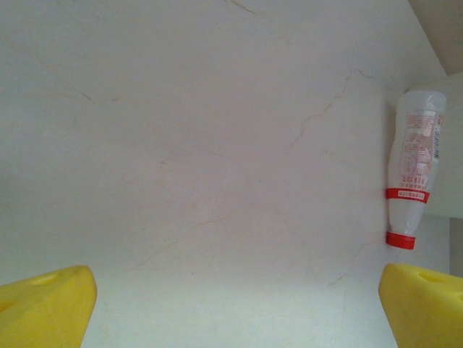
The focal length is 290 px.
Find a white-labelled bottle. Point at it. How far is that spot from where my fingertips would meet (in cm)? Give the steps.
Where the fingertips would meet: at (236, 279), depth ≈ 9.4 cm
White-labelled bottle: at (414, 159), depth ≈ 34.7 cm
Forward = object depth - fingertip depth = 34.7 - 9.4 = 25.3 cm
Right of the fingertips ≈ 22.3 cm
Down from the fingertips ≈ -5.3 cm
Straight-line distance = sqrt(forward^2 + right^2 + down^2) = sqrt(25.3^2 + 22.3^2 + (-5.3)^2) = 34.1 cm
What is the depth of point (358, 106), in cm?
33.8
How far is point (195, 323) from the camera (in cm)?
17.3
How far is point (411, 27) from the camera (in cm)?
49.3
